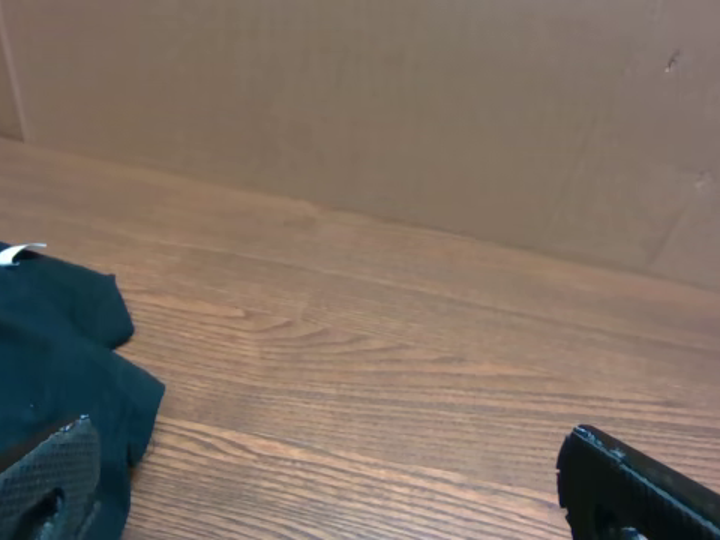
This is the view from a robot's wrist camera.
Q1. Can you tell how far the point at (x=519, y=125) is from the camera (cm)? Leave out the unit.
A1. 55.1

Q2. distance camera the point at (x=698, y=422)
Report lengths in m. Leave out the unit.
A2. 0.401

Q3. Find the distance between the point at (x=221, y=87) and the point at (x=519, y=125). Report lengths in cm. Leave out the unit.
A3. 33.8

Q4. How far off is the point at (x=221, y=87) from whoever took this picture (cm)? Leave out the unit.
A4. 54.4

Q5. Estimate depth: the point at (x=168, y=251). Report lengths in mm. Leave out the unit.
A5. 449

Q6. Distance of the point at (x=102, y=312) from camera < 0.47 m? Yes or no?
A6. yes

